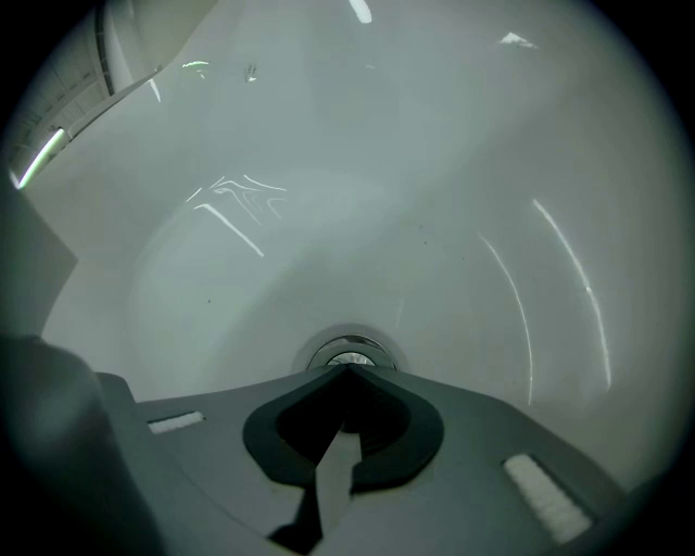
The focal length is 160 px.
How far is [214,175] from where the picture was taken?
29.4 cm

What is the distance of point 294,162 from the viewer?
0.206 meters
